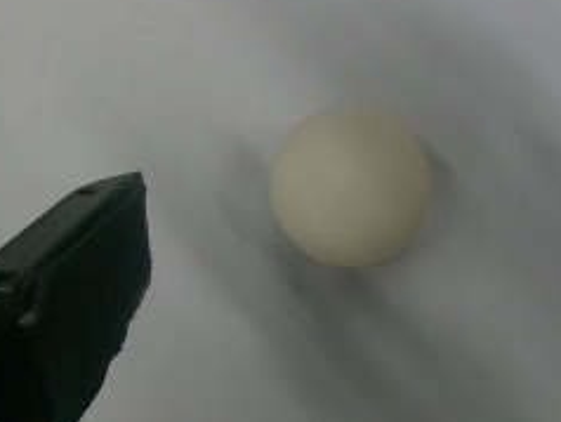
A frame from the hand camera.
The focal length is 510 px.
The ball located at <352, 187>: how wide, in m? 0.040 m
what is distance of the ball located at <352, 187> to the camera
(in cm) 11.7 cm
